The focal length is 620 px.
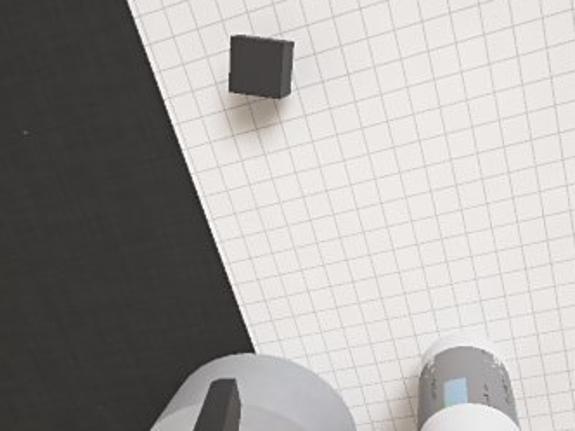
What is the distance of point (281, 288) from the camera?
1.037ft

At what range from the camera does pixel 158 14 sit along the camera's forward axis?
0.962 ft

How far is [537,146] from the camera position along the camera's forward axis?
0.890 feet

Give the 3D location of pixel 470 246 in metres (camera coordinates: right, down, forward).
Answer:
(0.087, 0.015, 0.289)

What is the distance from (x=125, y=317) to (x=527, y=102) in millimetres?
230

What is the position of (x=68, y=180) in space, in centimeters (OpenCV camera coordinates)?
(-10.8, -1.5, 32.7)

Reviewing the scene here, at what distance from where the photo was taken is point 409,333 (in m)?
0.307

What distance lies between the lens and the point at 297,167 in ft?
0.976

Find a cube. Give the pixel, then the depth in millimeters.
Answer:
(260, 66), 267 millimeters

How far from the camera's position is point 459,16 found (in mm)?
266

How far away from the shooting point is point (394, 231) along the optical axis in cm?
29.5

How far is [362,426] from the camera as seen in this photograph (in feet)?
1.076
